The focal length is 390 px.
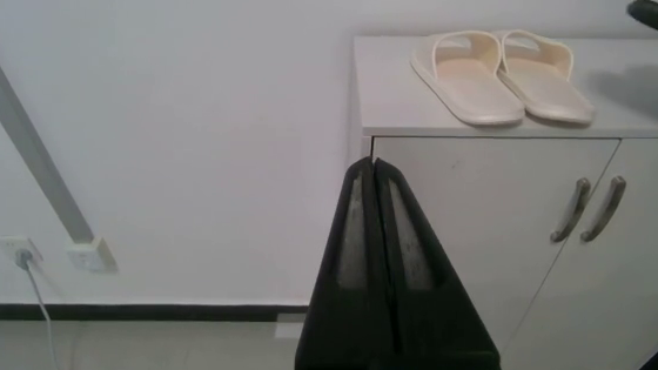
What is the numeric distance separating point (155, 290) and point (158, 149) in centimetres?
35.4

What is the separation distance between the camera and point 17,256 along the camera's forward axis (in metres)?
0.72

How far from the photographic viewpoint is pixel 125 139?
22.47 inches

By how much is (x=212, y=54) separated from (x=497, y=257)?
0.42m

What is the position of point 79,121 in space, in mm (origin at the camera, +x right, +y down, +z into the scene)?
(-359, -91, 554)

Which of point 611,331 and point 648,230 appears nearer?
point 648,230

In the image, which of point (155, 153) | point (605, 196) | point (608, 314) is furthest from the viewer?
point (155, 153)

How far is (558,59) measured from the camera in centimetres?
36.1

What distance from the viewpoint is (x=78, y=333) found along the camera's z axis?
820 millimetres

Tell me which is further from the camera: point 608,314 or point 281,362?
point 281,362

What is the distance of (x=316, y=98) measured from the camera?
53.2 cm

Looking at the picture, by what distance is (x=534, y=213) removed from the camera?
356 millimetres

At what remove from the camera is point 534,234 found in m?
0.37

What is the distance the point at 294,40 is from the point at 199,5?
0.12 metres

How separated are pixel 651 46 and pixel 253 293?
0.78 metres

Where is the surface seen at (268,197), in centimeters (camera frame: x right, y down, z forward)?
(-10.1, 2.1, 63.7)

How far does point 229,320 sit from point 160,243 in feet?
0.82

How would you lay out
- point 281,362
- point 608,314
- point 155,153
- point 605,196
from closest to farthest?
point 605,196
point 608,314
point 155,153
point 281,362

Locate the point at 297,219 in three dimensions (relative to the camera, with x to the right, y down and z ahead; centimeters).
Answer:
(-5.5, 5.8, 66.6)

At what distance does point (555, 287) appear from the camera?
42.9 cm

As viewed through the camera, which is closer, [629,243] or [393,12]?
[629,243]

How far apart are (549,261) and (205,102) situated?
1.562ft

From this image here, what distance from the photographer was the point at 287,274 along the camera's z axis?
76.1 cm
